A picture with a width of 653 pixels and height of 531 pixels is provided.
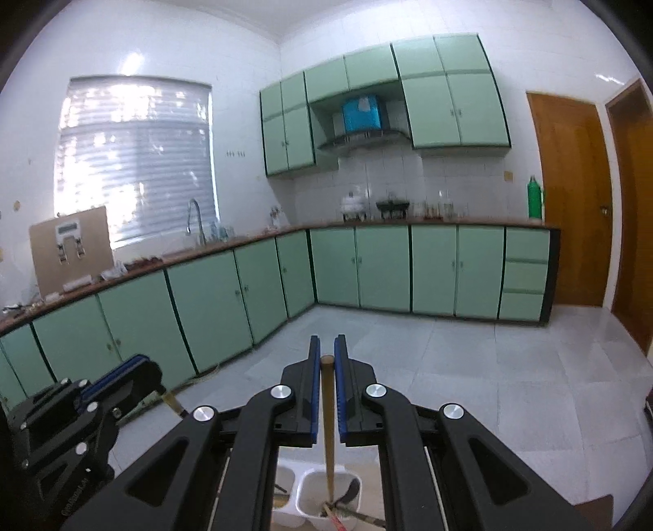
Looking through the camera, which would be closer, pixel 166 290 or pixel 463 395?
pixel 463 395

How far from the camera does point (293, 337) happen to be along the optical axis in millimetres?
1915

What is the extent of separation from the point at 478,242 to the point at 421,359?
3.031 feet

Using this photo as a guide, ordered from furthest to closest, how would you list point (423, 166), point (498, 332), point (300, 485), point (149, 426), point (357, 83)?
point (423, 166) > point (357, 83) > point (498, 332) > point (149, 426) > point (300, 485)

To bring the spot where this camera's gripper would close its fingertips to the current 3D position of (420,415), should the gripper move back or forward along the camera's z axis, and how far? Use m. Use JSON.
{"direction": "back", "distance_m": 0.060}

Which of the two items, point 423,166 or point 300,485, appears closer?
point 300,485

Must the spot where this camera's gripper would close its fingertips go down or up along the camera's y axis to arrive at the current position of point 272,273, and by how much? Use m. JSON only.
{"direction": "up", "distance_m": 0.076}

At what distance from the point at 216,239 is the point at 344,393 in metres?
2.202

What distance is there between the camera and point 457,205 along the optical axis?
204.1 cm

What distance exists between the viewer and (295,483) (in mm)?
231

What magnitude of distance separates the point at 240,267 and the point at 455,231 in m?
1.552

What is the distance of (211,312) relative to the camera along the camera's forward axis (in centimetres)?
147.4

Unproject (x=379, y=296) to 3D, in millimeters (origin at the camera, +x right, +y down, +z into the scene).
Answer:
(455, 158, 2144)

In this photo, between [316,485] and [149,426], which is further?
[149,426]

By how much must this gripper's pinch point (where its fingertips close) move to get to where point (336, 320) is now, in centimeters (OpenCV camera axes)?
(8.3, 32.7, 203.1)

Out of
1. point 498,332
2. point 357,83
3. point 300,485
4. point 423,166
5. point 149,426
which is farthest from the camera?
point 423,166

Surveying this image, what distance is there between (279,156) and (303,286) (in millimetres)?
1378

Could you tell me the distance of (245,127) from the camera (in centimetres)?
221.2

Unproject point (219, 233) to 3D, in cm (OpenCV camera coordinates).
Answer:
(-94.9, -39.7, 205.1)

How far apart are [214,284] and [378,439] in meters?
1.600

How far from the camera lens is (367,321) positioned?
2057 millimetres

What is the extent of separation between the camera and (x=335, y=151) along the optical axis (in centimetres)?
225.1

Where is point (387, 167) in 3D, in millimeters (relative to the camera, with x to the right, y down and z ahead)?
(605, -1105, 2284)

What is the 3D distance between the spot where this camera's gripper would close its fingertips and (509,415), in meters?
1.269

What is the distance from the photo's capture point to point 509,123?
1.494 m

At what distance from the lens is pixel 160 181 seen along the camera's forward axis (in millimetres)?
1562

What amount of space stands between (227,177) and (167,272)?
1.304m
